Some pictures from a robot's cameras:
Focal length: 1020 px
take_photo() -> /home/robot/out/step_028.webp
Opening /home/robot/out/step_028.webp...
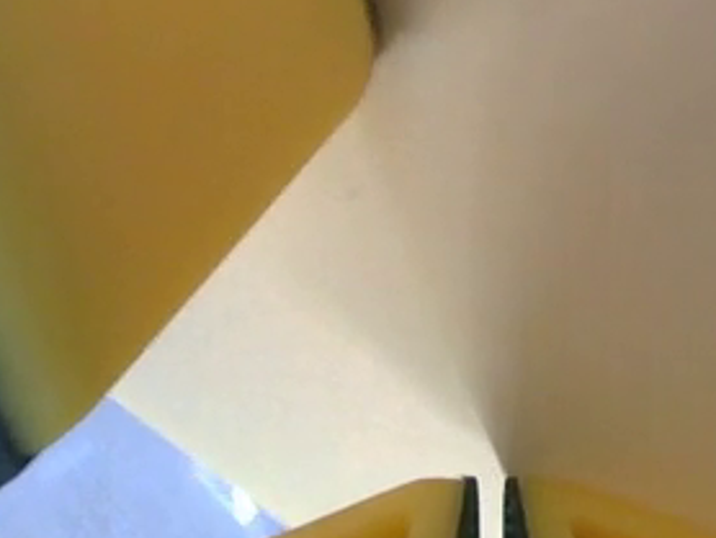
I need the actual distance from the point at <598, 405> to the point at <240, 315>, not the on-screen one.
~1.8 in
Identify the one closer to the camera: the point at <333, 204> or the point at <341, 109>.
the point at <341, 109>
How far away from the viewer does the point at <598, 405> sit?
~3.7 in
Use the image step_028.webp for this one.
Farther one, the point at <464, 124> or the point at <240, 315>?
the point at <240, 315>
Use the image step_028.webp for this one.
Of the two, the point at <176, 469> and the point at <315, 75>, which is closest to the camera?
the point at <315, 75>
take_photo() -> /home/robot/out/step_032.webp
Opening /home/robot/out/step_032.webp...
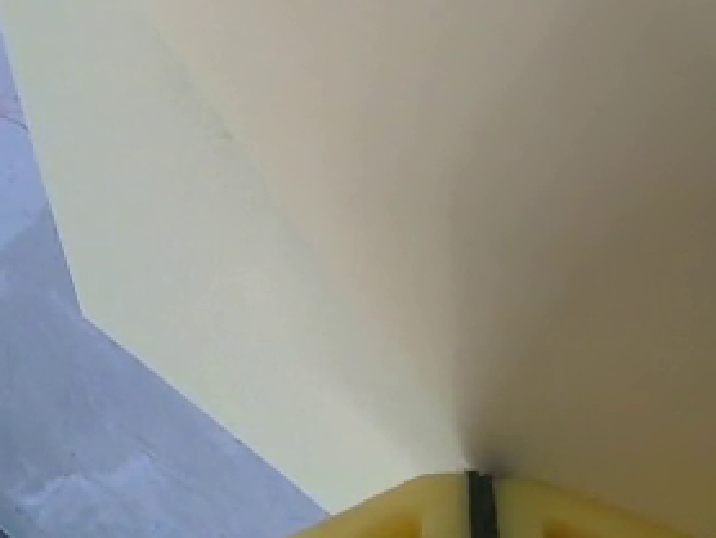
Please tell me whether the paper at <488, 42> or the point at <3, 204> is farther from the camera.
the point at <3, 204>
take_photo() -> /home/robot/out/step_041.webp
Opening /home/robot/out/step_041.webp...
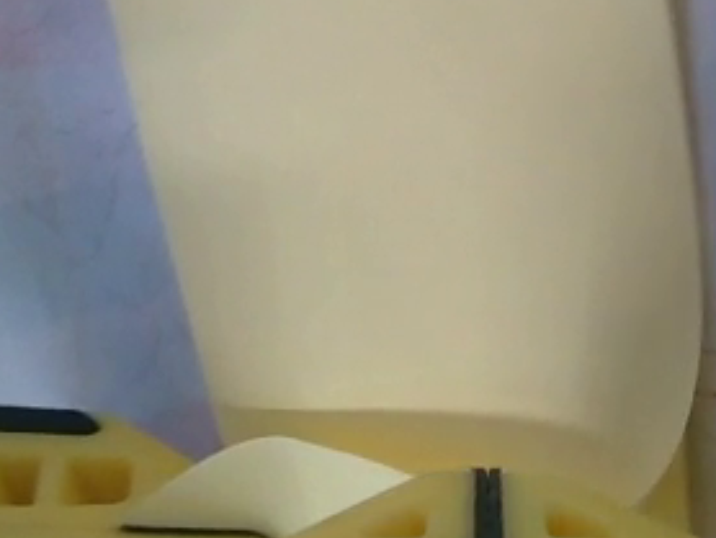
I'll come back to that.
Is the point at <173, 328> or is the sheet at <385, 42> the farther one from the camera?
the point at <173, 328>
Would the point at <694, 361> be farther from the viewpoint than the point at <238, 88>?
no
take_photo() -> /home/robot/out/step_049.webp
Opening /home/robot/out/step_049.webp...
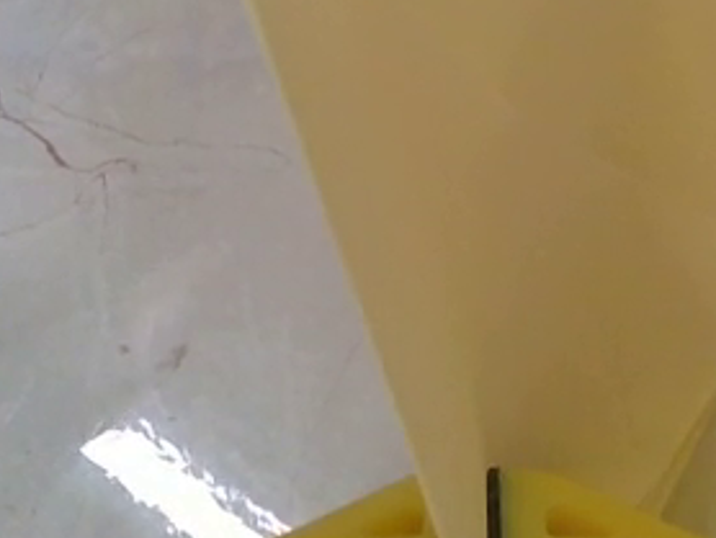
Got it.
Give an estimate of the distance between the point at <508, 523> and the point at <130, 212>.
~2.3 in
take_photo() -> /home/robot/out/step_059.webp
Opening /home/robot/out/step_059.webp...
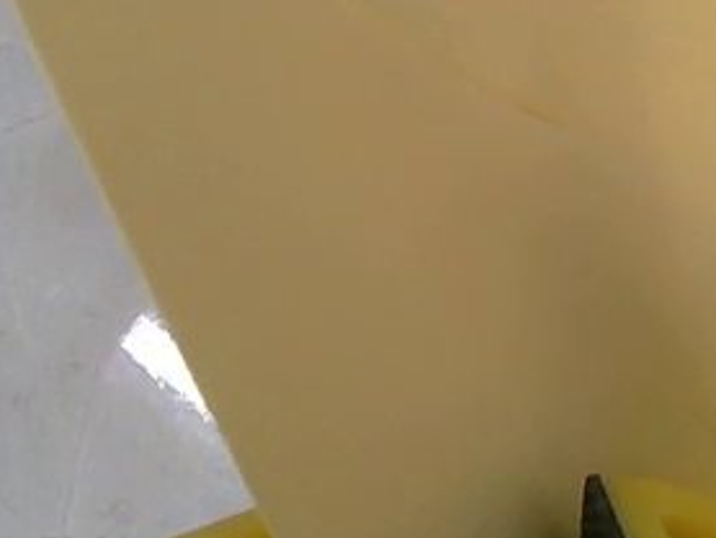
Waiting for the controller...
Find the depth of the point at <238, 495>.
~4.5 in
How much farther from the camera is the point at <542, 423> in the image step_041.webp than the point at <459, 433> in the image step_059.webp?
1.3 in
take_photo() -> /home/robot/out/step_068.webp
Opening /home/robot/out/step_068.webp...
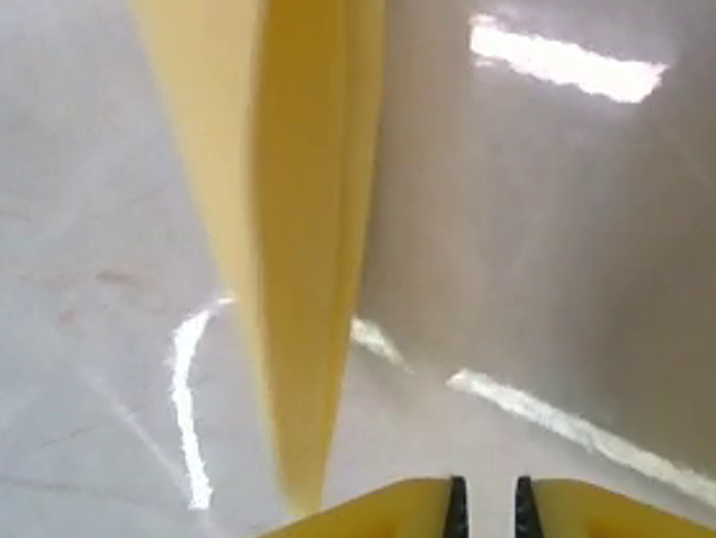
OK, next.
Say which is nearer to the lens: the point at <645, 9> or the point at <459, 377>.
the point at <645, 9>
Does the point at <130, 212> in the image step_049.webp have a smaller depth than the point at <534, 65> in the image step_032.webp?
no
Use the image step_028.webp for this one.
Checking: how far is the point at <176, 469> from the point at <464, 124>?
~3.3 in
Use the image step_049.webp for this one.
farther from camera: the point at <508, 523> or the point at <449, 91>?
the point at <449, 91>
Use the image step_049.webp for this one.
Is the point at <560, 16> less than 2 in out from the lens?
no
